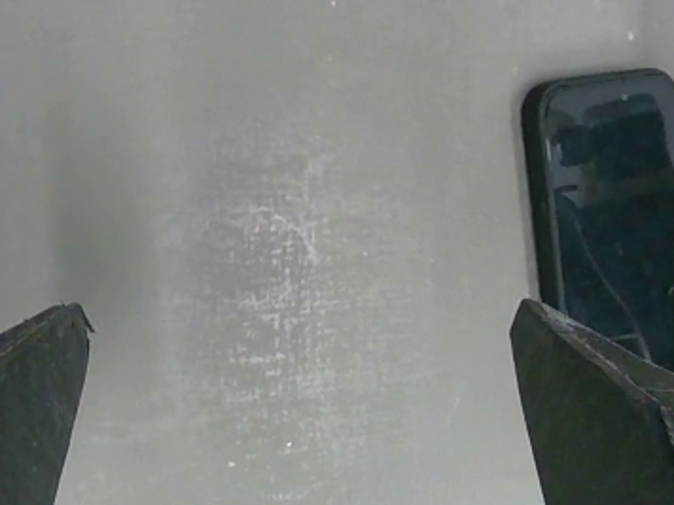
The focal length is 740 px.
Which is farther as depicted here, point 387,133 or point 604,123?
point 604,123

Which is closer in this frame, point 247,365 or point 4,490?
point 4,490

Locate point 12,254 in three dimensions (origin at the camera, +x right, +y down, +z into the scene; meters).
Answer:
(-0.095, 0.001, 0.211)

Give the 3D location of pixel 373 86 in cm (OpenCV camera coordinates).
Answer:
(1.3, -5.9, 26.1)

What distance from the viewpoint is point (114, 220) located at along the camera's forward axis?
0.22 metres

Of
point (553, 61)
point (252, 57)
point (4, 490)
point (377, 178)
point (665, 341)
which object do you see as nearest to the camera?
point (4, 490)

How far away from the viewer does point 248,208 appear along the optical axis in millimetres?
244

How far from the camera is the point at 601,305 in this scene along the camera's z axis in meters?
0.30

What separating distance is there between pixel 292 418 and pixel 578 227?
0.441ft

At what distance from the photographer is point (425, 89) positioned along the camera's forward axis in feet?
0.89

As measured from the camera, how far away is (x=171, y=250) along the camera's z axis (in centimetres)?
23.3

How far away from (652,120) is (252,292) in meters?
0.18

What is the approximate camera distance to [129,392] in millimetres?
230

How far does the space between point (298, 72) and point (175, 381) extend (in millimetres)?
110

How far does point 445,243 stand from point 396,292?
2.7 centimetres

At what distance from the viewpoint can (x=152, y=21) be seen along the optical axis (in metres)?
0.23

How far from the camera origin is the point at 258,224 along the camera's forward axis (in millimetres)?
246

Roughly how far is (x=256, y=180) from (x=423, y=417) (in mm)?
110

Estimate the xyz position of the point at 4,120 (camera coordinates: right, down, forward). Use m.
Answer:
(-0.096, -0.038, 0.207)

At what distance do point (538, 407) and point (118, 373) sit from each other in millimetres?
139

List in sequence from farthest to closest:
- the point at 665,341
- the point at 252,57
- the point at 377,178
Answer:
the point at 665,341, the point at 377,178, the point at 252,57

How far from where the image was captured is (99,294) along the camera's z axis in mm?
224
